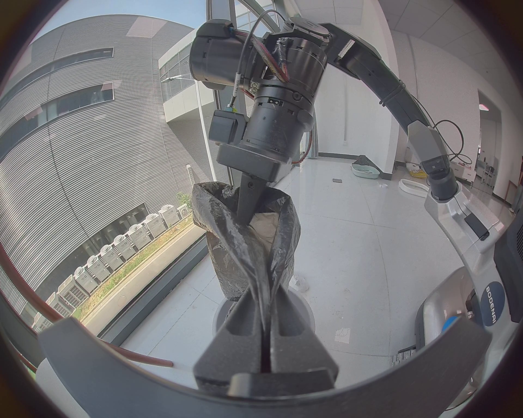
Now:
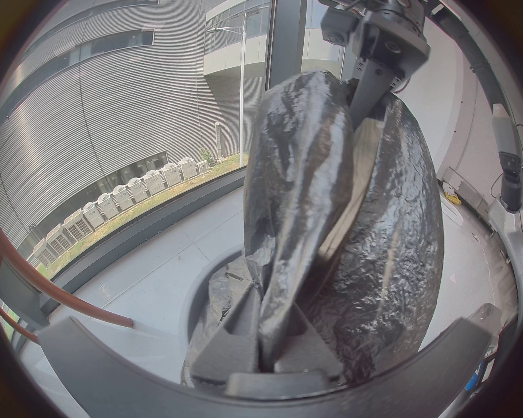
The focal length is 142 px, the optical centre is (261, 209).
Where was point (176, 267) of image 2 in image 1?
[193, 314]
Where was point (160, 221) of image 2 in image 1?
[170, 283]
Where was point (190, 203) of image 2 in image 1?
[189, 262]
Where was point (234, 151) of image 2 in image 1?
hidden
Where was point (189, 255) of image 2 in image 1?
[200, 302]
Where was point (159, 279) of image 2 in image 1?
[183, 326]
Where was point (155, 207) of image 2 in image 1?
[162, 272]
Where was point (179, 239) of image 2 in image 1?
[189, 293]
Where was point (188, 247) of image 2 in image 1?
[198, 297]
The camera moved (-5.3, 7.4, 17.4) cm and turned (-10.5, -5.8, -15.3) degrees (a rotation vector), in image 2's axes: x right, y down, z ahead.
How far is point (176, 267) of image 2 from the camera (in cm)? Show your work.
Match in image 1: (193, 314)
Lens distortion: too large to triangulate
Depth by eye: about 38.5 cm
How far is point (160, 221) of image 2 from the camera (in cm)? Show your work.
Match in image 1: (170, 283)
Lens distortion: too large to triangulate
Depth by eye: about 46.4 cm
